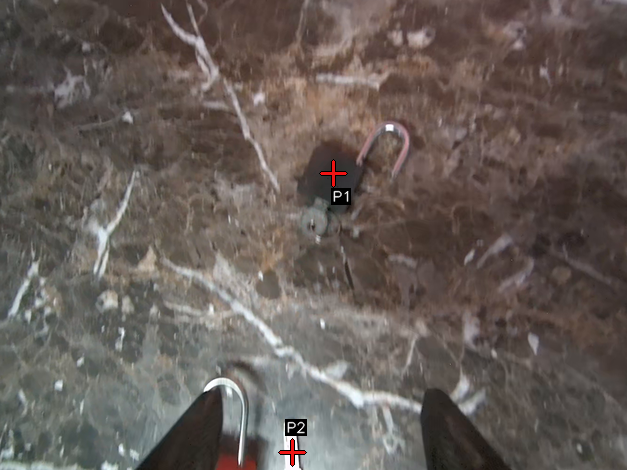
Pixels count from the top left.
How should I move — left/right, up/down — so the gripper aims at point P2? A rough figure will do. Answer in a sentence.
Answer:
Shift 1 cm to the left and 10 cm down.
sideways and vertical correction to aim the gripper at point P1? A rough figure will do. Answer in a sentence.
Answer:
Adjust 1 cm to the right and 3 cm up.
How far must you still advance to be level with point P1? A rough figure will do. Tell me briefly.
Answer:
12 cm more.
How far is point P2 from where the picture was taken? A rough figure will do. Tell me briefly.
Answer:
18 cm or so.
